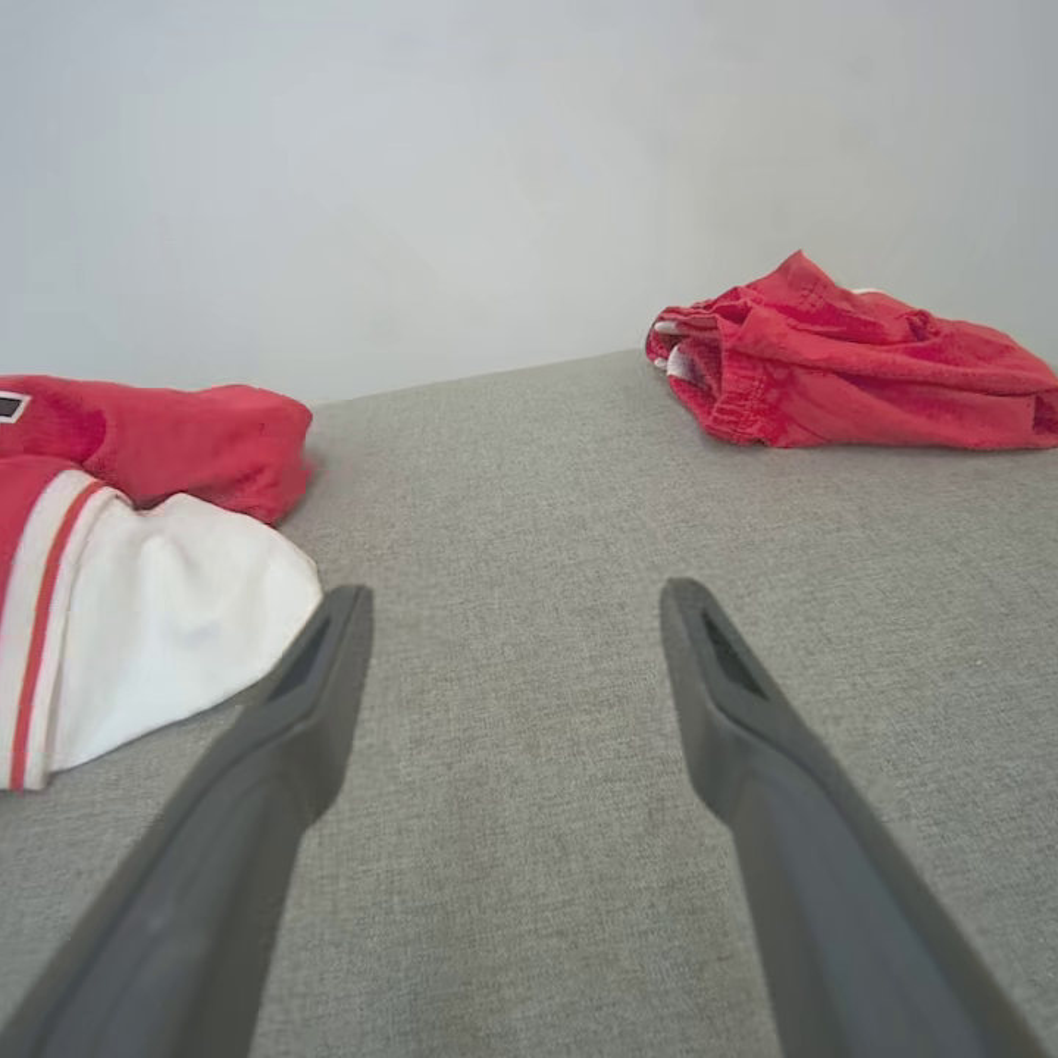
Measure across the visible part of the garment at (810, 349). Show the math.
Physical size ≈ 17.3 cm
Opposite edges: (647, 347), (1029, 353)
Size in pixels = √((1029 − 647)² + (353 − 347)²) = 382 px
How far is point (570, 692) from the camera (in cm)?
21.2
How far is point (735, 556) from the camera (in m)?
0.254
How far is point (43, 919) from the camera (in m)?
0.176
